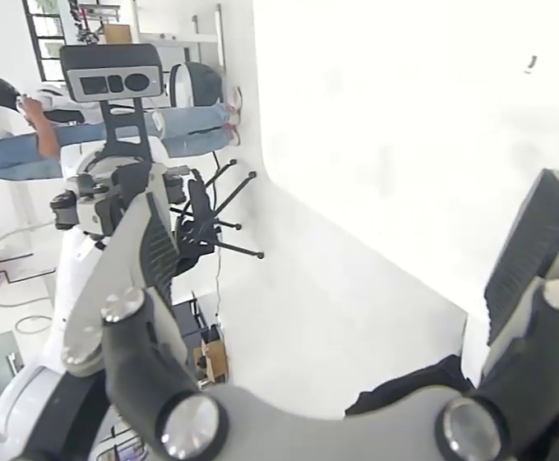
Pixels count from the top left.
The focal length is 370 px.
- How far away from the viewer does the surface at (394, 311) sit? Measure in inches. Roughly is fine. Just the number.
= 63
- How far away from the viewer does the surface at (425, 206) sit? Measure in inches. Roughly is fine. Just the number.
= 13
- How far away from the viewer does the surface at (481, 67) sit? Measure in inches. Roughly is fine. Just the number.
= 9
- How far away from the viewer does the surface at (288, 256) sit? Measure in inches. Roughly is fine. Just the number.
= 101
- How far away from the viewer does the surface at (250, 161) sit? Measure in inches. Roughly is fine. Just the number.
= 108
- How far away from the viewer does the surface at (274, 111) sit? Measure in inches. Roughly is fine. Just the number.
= 23
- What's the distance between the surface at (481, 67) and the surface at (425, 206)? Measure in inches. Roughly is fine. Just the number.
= 5
